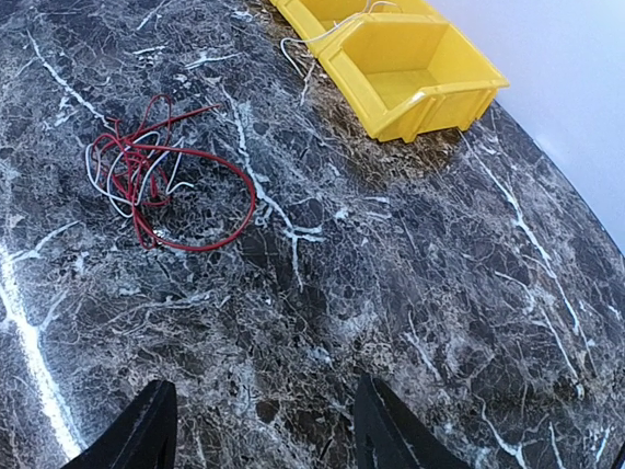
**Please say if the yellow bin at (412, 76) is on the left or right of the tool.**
Right

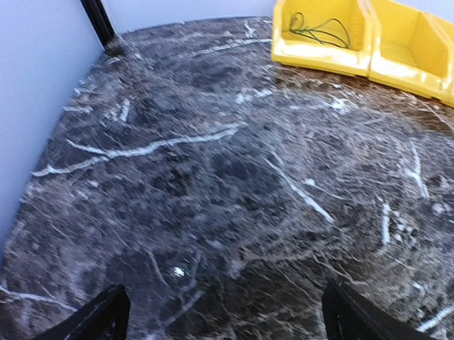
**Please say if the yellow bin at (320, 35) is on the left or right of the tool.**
Right

